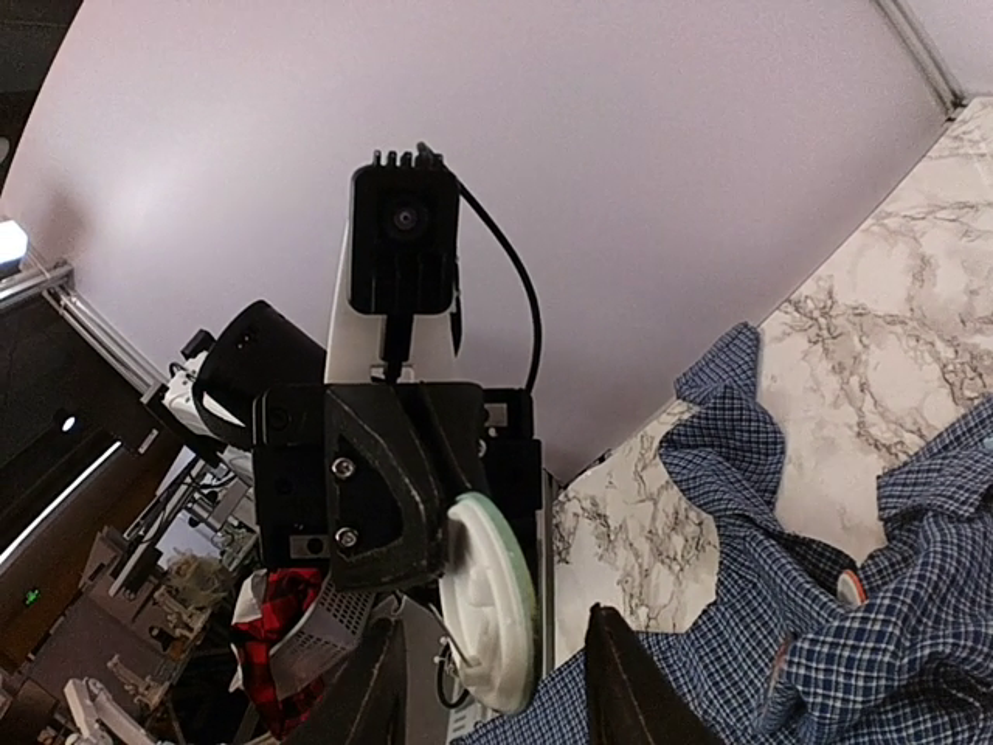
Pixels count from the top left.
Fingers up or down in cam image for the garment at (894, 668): down
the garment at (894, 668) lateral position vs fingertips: 12 centimeters to the right
